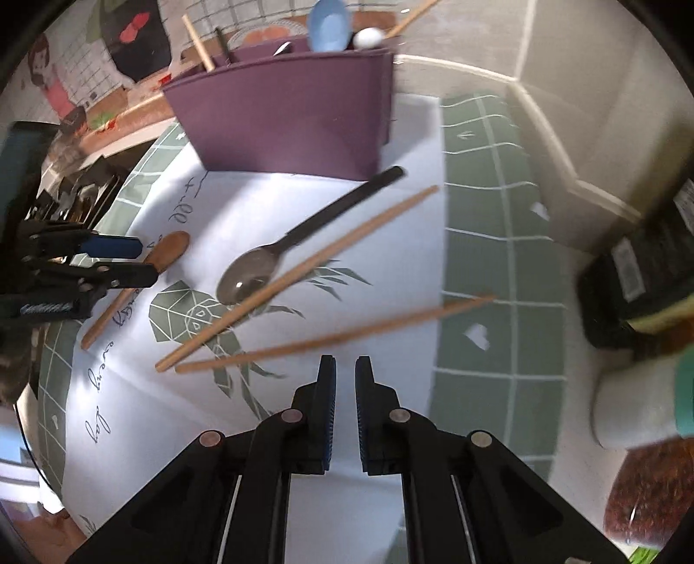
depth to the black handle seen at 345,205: 18.4 cm
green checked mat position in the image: 485,242
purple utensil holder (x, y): 286,113
